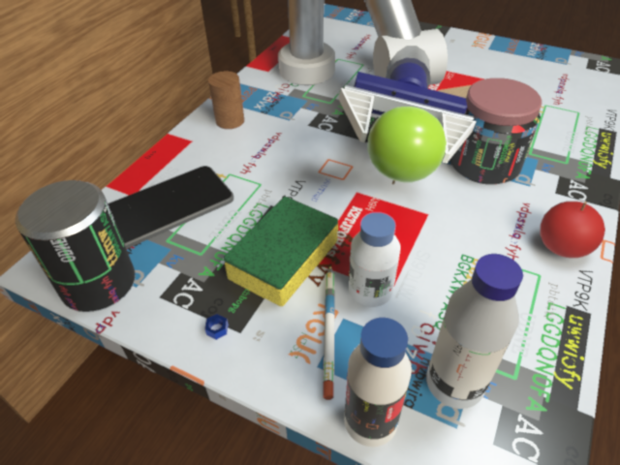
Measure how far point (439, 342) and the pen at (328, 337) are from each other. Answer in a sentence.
A string stretched from point (439, 342) to the pen at (328, 337) would measure 10.7 cm.
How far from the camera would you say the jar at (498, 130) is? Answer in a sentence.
From the lens, the jar at (498, 130) is about 55.4 cm away.
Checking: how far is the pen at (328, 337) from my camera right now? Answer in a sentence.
The z-distance from the camera to the pen at (328, 337) is 45.8 cm.
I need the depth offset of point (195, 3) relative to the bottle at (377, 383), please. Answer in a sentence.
Along the optical axis, point (195, 3) is offset behind the bottle at (377, 383) by 78.7 cm.
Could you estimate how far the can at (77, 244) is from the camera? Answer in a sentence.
The can at (77, 244) is at a depth of 42.7 cm.
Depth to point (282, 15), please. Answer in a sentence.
As far as I can tell, point (282, 15) is 244.2 cm from the camera.
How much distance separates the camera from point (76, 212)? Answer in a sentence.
The camera sees point (76, 212) at a depth of 43.0 cm.
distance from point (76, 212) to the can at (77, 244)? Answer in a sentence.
Measured in 3D, the distance from point (76, 212) to the can at (77, 244) is 2.7 cm.
